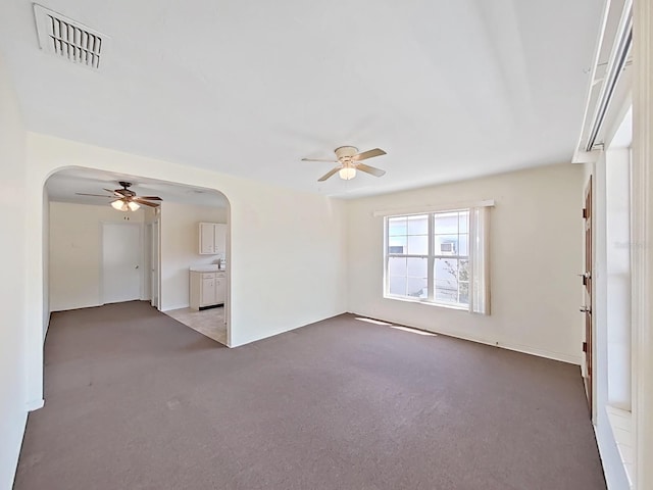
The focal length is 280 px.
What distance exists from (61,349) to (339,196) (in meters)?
4.72

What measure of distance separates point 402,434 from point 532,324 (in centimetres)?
253

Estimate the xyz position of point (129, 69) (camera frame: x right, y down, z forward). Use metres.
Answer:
(-1.10, -0.98, 1.58)

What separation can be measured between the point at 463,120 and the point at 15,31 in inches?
105

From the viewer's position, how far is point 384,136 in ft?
8.20

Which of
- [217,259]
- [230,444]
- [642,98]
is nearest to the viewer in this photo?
[642,98]

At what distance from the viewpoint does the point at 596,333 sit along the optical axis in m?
2.13

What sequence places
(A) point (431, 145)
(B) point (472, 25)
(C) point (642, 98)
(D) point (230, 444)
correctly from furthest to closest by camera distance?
(A) point (431, 145) > (D) point (230, 444) > (B) point (472, 25) > (C) point (642, 98)

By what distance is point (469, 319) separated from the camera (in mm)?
4074

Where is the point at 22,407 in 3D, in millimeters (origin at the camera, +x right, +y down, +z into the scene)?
(-2281, 1223, 2119)

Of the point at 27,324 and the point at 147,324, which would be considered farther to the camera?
the point at 147,324

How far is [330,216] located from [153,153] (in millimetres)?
3120

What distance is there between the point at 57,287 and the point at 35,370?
475 cm

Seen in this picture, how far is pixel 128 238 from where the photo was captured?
6.96 meters

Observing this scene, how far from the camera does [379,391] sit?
2.73 metres

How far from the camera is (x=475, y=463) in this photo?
1830 mm

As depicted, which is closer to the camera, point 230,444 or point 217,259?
point 230,444

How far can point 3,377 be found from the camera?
4.92 ft

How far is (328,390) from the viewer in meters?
2.75

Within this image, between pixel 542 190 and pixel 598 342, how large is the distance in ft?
6.99

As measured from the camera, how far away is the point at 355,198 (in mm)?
5535

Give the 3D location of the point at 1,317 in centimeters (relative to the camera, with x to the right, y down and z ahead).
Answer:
(-169, 38, 146)

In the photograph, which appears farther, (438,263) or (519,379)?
(438,263)
